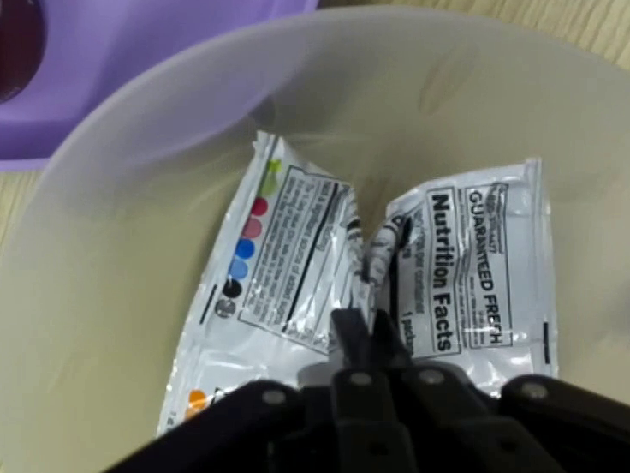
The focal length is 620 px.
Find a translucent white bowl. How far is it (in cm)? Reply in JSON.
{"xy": [520, 103], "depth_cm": 16.0}
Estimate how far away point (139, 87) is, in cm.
14.3
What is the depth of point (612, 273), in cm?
22.3
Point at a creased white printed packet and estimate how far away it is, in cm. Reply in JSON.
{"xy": [471, 300], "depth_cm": 17.6}
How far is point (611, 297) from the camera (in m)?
0.225
